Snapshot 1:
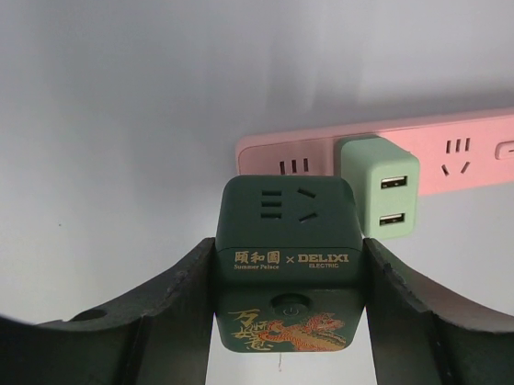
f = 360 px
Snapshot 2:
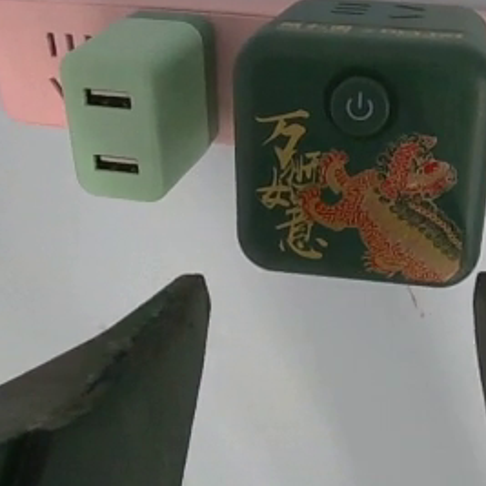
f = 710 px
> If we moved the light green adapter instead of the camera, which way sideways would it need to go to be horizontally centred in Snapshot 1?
left
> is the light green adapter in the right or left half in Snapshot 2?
left
